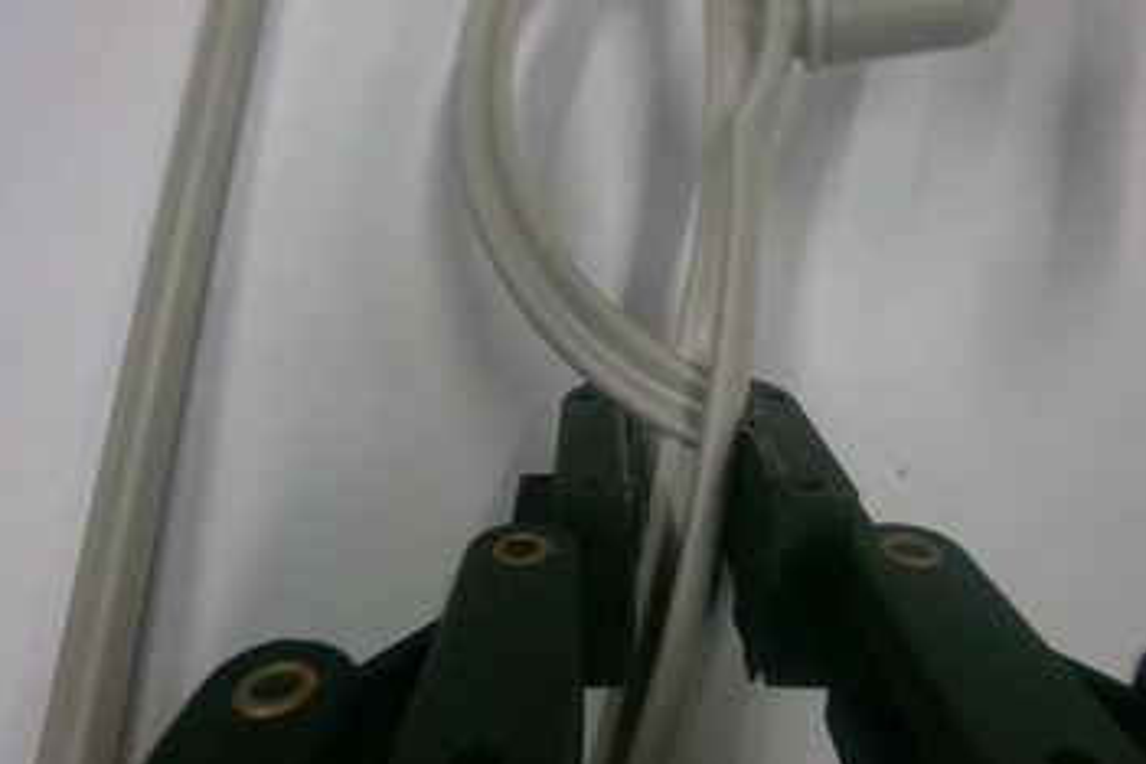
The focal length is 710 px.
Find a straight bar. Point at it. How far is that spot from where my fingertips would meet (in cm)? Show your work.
Where the fingertips would meet: at (671, 439), depth: about 11.4 cm
Straight bar: at (164, 364), depth: about 11.5 cm
Forward = object depth - fingertip depth = 11.5 - 11.4 = 0.1 cm
Right of the fingertips: about -8.2 cm
Down from the fingertips: about -1.2 cm
Total distance = sqrt(forward^2 + right^2 + down^2) = sqrt(0.1^2 + (-8.2)^2 + (-1.2)^2) = 8.3 cm
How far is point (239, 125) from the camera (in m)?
0.137
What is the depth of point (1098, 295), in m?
0.122
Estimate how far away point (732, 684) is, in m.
0.094
